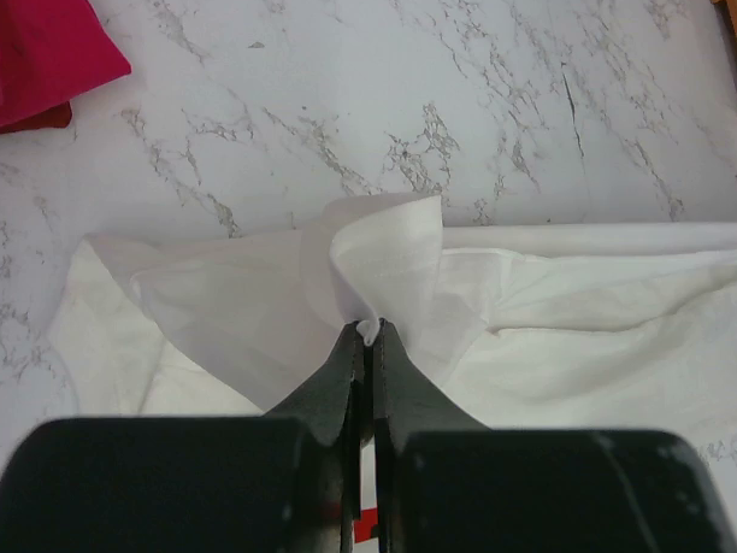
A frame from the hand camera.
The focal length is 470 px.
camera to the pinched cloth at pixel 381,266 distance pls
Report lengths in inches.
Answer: 6.6 inches from the camera.
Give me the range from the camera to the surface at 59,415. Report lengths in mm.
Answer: Maybe 297 millimeters.
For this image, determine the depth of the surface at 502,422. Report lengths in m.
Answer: Estimated at 0.378 meters.
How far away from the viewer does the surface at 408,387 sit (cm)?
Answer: Depth: 9.3 centimeters.
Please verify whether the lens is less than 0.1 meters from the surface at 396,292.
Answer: Nope.
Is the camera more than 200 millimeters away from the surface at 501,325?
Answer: Yep.
